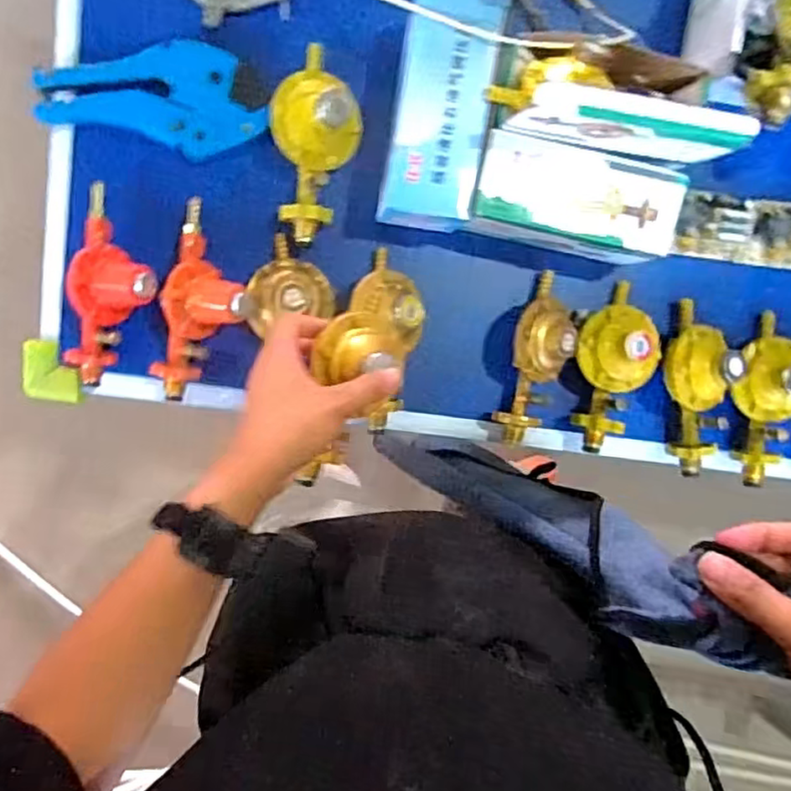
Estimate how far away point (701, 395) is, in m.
0.619
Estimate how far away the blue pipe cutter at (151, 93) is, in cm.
59.6
